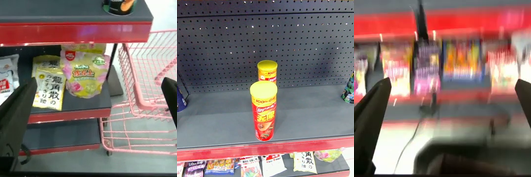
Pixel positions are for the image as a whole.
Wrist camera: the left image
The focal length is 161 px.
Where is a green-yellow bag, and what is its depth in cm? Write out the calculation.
Pixel: (86, 71)
Edges: (62, 72), (105, 77)
Span in pixels = √((105 − 62)² + (77 − 72)²) = 43 px
Real span ≈ 15.8 cm
Depth = focal length × real span / span in pixels = 161 × 15.8 / 43 = 59.2 cm
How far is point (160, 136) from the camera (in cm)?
111.4
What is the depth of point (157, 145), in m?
1.06
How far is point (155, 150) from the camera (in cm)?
104.2
